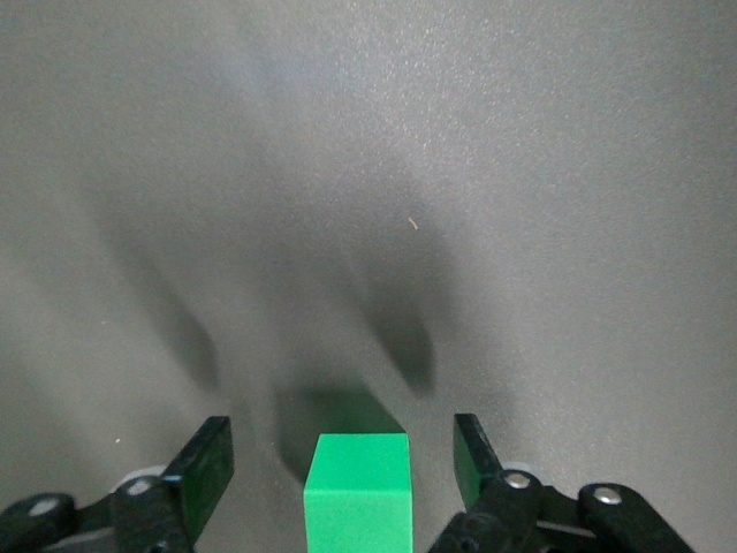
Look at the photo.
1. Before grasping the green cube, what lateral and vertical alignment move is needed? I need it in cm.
Right: 0.6 centimetres and down: 0.0 centimetres
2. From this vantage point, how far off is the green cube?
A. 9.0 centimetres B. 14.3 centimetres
B. 14.3 centimetres
